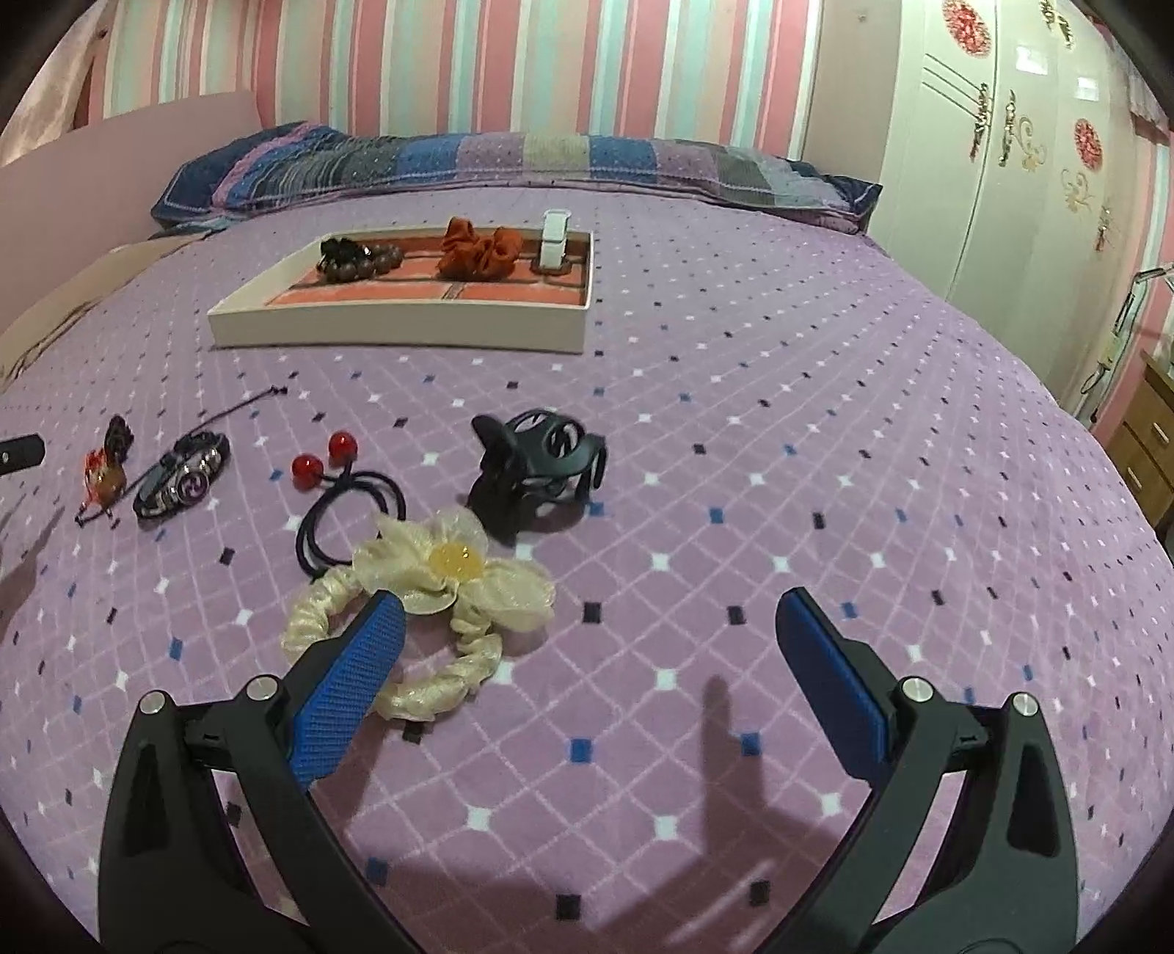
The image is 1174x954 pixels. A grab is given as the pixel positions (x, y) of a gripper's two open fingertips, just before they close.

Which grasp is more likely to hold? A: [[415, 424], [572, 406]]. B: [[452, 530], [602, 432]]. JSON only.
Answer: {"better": "B", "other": "misses"}

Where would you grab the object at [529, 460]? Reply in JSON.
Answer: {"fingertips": [[447, 498], [629, 461]]}

